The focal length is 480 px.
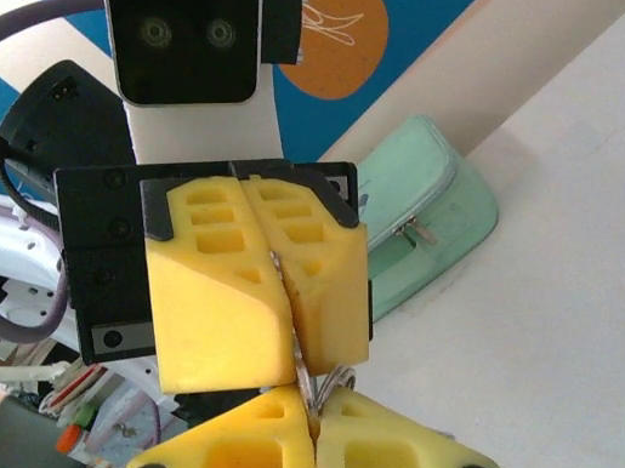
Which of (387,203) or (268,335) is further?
(387,203)

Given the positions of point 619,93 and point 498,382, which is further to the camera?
point 619,93

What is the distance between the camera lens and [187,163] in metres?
0.149

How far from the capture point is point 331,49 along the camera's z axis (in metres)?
0.663

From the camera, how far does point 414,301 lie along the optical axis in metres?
0.542

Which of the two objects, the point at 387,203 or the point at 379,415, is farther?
the point at 387,203

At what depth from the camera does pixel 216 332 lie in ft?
0.292

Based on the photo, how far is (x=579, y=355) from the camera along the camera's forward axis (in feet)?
1.142

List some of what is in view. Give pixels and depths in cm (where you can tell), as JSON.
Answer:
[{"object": "small wire ring", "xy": [341, 377]}, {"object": "key", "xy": [300, 357], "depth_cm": 8.4}]

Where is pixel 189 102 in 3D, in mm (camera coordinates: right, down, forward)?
(-38, -41, 148)

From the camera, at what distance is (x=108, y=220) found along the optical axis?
14.4 centimetres

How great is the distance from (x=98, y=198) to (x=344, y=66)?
0.588 m

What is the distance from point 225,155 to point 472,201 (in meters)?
0.403

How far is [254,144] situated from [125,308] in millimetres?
69

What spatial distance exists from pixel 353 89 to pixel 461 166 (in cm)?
24.2

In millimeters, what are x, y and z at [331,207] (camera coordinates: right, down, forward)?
(5, -6, 119)

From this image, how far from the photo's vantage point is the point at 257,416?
7.8cm

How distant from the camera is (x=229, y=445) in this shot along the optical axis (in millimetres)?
71
